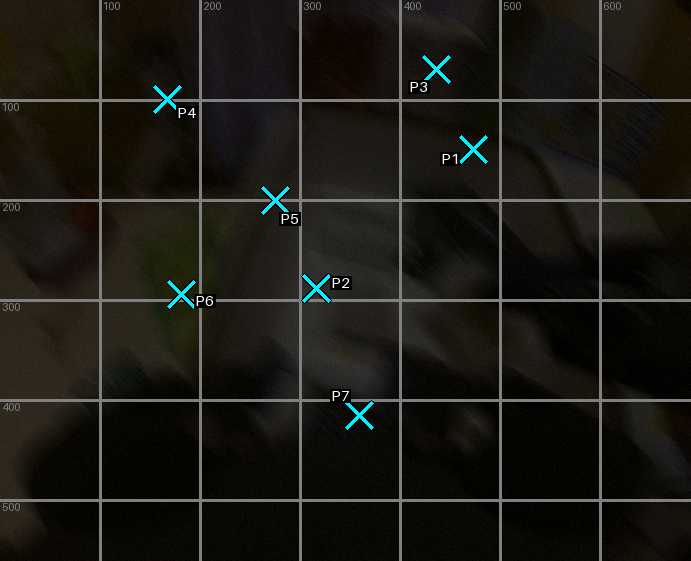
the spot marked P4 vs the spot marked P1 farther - The spot marked P4
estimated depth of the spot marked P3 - 0.373 m
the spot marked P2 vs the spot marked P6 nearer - The spot marked P2
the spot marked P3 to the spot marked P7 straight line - 0.438 m
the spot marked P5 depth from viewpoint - 0.230 m
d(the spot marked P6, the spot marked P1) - 0.460 m
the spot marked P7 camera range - 0.209 m
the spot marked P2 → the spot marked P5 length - 0.096 m
